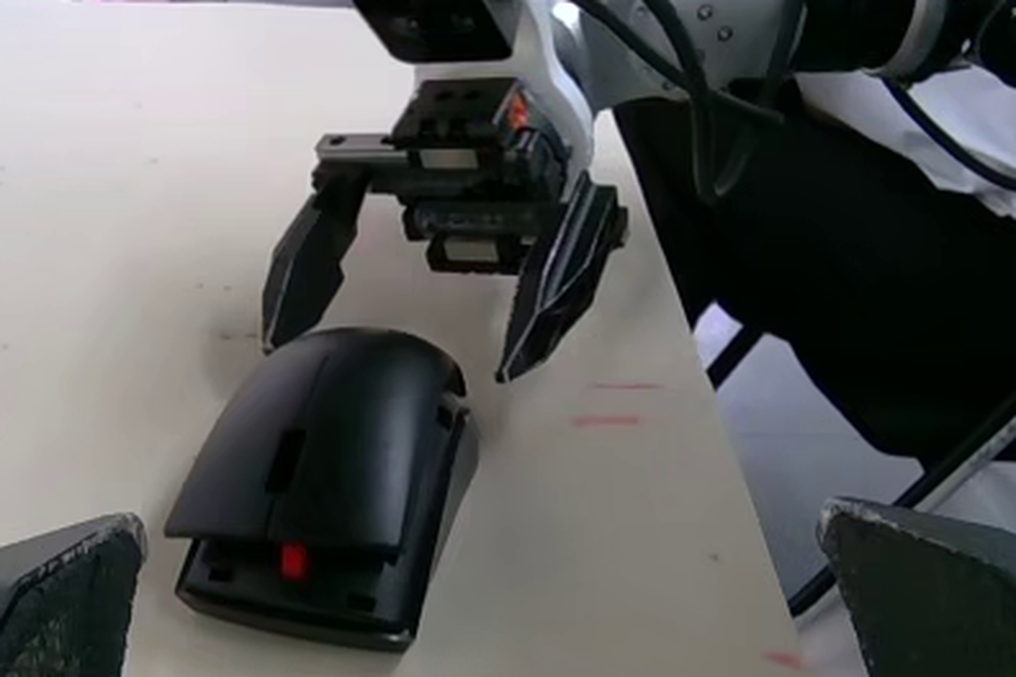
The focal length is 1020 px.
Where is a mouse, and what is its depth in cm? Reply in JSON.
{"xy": [327, 480], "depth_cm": 23.5}
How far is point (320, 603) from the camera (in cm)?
22.5
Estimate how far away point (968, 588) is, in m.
0.079
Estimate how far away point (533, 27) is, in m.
0.303
